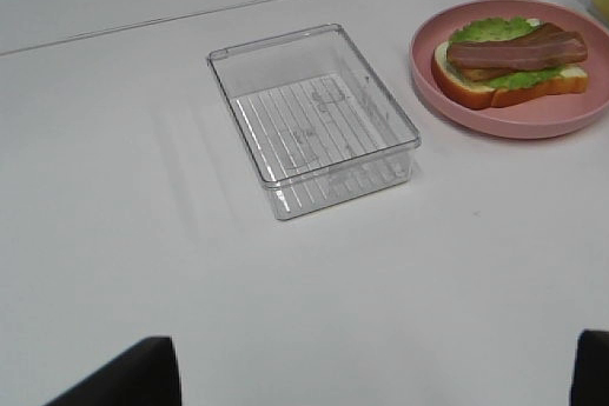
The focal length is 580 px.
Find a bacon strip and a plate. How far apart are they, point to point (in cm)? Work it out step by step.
Bacon strip: pixel (545, 47), depth: about 56.7 cm
Plate: pixel (548, 117), depth: about 55.0 cm
Difference in the image plane: about 7.0 cm
Depth difference = 56.7 - 55.0 = 1.7 cm
Total distance = sqrt(difference in the image plane^2 + depth difference^2) = sqrt(7.0^2 + 1.7^2) = 7.2 cm
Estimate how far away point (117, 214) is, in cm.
47.4
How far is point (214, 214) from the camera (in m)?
0.47
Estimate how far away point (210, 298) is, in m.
0.42
